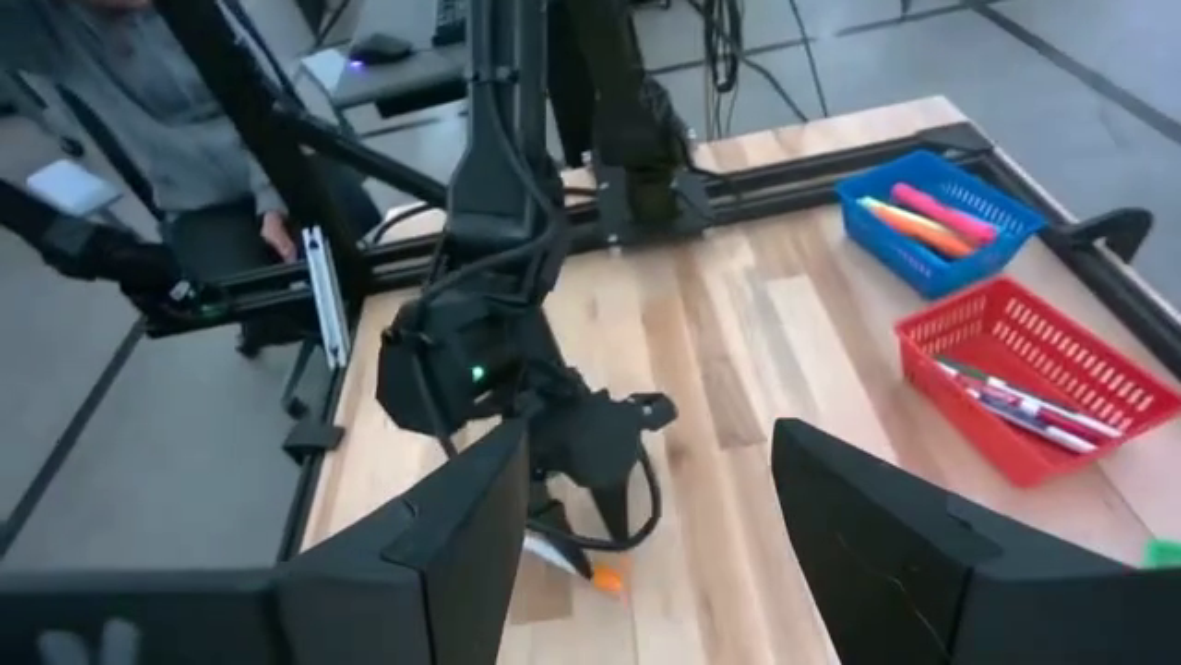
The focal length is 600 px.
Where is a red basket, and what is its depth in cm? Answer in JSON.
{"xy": [993, 326], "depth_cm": 50.9}
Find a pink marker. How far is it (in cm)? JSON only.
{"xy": [916, 200], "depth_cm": 60.6}
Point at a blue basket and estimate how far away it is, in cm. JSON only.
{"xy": [932, 274], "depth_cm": 53.7}
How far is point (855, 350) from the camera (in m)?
0.537
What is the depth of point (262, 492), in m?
1.602
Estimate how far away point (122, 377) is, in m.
2.032
